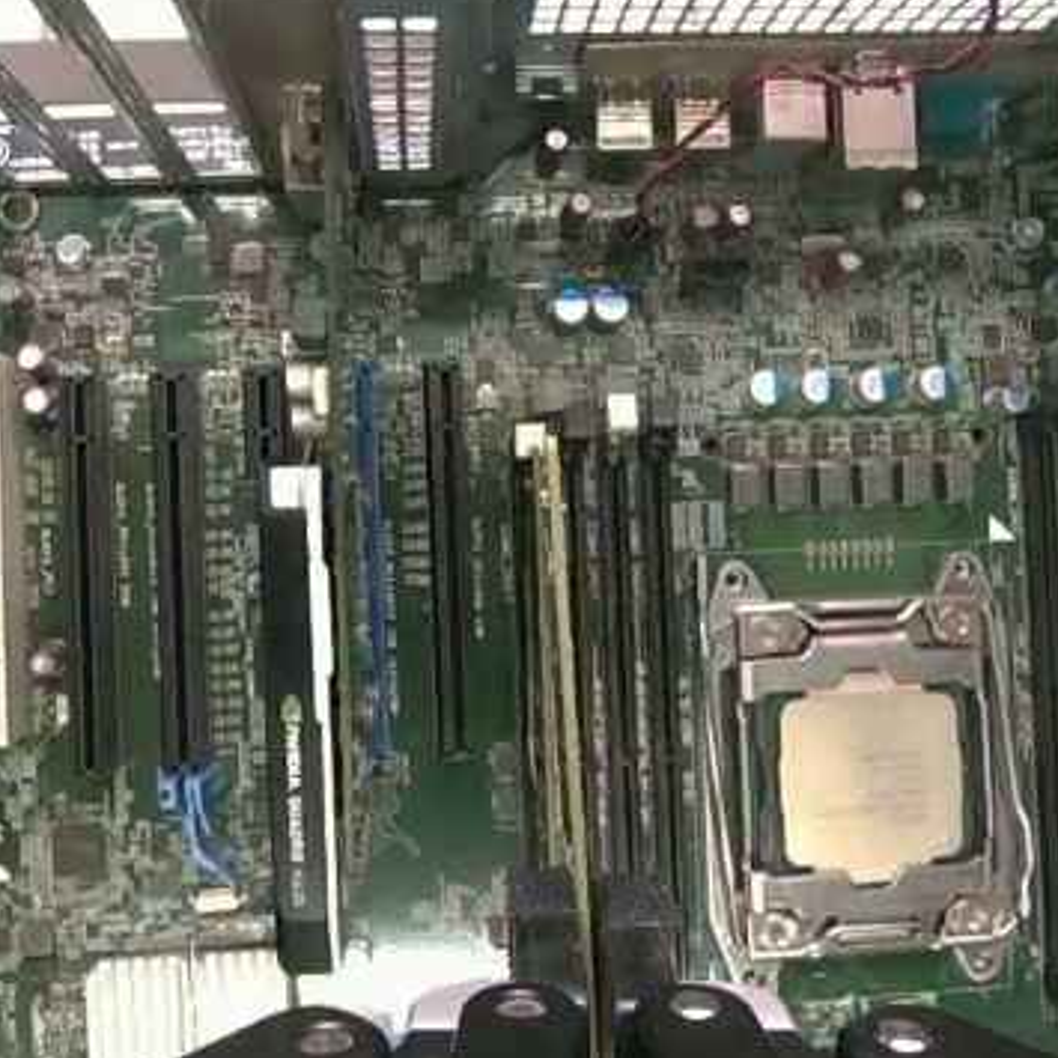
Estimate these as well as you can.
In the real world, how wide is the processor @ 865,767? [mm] Probably around 44 millimetres.
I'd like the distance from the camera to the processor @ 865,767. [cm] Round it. That's 27 centimetres.
